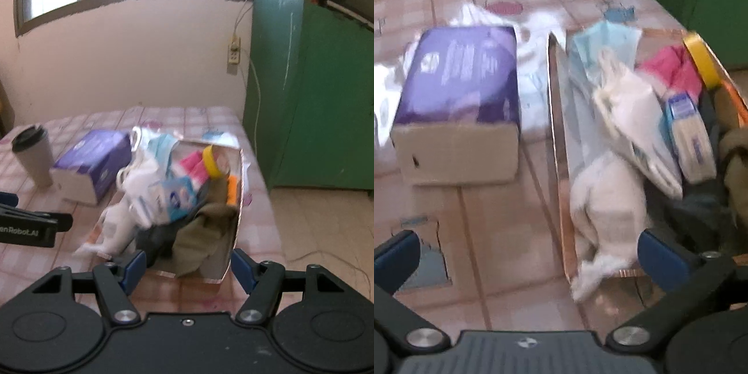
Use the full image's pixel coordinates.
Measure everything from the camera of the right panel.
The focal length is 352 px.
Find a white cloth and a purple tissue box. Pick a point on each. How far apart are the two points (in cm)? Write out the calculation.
White cloth: at (606, 203), depth ≈ 23.6 cm
Purple tissue box: at (459, 106), depth ≈ 25.3 cm
Offset across the image ≈ 12.5 cm
Depth offset = 25.3 - 23.6 = 1.7 cm
Straight-line distance = √(offset across the image² + depth offset²) = √(12.5² + 1.7²) = 12.6 cm
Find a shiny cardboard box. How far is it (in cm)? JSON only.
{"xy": [556, 134], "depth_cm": 32.0}
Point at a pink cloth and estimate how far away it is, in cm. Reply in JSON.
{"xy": [672, 65], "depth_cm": 30.5}
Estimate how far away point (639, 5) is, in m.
0.501
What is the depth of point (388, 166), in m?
0.318
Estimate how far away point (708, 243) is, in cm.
22.1
